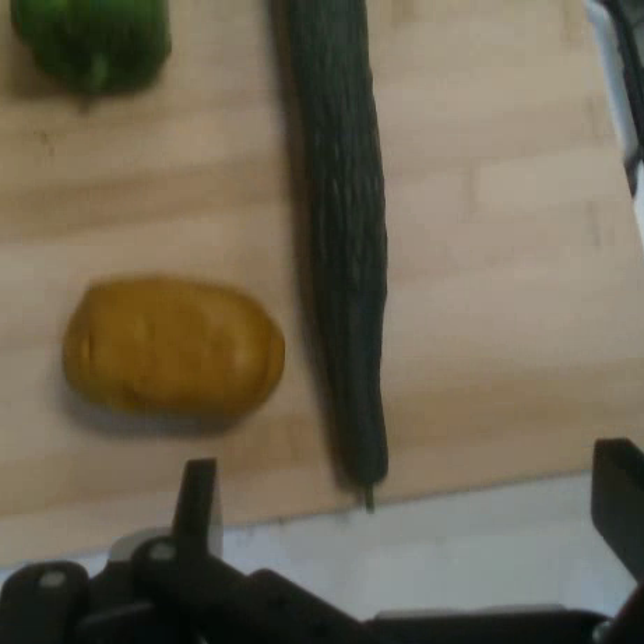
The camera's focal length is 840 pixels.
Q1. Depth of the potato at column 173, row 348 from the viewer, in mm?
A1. about 341 mm

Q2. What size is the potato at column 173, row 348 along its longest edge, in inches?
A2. about 3.6 in

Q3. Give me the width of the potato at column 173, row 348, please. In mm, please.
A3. about 58 mm

